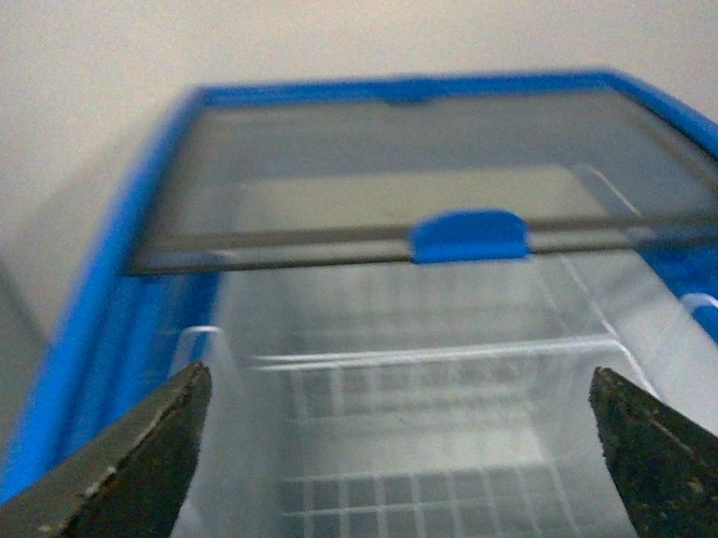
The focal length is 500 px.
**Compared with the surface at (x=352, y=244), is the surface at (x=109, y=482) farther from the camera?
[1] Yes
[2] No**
2

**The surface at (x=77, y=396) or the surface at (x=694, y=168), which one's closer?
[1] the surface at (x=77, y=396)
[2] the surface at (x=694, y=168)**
1

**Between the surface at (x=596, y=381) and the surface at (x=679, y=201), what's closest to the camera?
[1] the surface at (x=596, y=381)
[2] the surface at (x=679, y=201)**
1

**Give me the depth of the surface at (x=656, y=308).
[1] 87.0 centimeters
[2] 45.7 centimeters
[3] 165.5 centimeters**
2

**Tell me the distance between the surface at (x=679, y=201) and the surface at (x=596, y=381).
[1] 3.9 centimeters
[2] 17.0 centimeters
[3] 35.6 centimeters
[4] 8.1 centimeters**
3

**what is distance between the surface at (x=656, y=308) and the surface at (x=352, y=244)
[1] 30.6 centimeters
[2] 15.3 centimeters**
1

